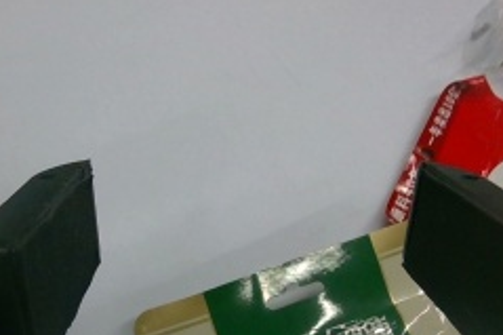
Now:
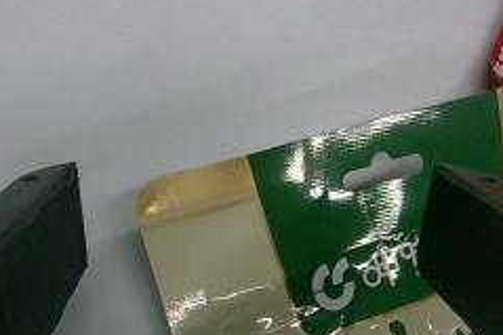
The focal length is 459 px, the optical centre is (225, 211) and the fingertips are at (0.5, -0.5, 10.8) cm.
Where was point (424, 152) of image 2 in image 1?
[323, 279]
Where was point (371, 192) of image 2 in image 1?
[289, 308]
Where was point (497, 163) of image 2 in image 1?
[380, 282]
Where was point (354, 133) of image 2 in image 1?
[276, 270]
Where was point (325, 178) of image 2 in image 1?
[255, 302]
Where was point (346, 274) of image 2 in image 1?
out of view
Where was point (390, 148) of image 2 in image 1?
[300, 278]
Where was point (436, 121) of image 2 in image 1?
[332, 256]
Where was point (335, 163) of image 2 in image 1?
[262, 291]
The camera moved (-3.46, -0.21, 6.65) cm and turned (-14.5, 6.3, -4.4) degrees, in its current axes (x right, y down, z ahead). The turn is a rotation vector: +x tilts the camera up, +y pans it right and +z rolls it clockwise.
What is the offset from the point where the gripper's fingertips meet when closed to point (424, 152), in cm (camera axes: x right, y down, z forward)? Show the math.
In image 1: (323, 279)
Lens distortion: small
Corrected for the turn = (323, 279) rotated by (14.5, -6.3, 4.4) degrees = (270, 167)
Shift in x = 270 - 424 = -154 px
Pixels from centre = 270 - 225 = 45 px
Depth = (focal length * move right - pixels from centre * move ahead) / shift = (459 * (-3.46) - 45 * 6.65) / (-154) = (-1588.14 - 299.25) / (-154) = -1887.39 / (-154) = 12.3 cm
Right of the camera = (x - centre x) * depth / focal length = (424 - 225) * 12.3 / 459 = 5.3 cm
Down from the camera = (y - centre y) * depth / focal length = (152 - 211) * 12.3 / 459 = -1.6 cm
Offset = (right, down, depth) - fingertips = (5.3, -1.6, 12.3) - (0.5, -0.5, 10.8) = (4.8, -1.1, 1.5) cm
Would closing now pinch that exact spot? no
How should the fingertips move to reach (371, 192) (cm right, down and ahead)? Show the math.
In image 1: (289, 308)
Lens distortion: small
Corrected for the turn = (289, 308) rotated by (14.5, -6.3, 4.4) degrees = (234, 193)
Shift in x = 234 - 371 = -137 px
Pixels from centre = 234 - 225 = 9 px
Depth = (focal length * move right - pixels from centre * move ahead) / shift = (459 * (-3.46) - 9 * 6.65) / (-137) = (-1588.14 - 59.85) / (-137) = -1647.99 / (-137) = 12.0 cm
Right of the camera = (x - centre x) * depth / focal length = (371 - 225) * 12.0 / 459 = 3.8 cm
Down from the camera = (y - centre y) * depth / focal length = (192 - 211) * 12.0 / 459 = -0.5 cm
Offset = (right, down, depth) - fingertips = (3.8, -0.5, 12.0) - (0.5, -0.5, 10.8) = (3.3, 0.0, 1.2) cm
Would closing now pinch that exact spot? maybe
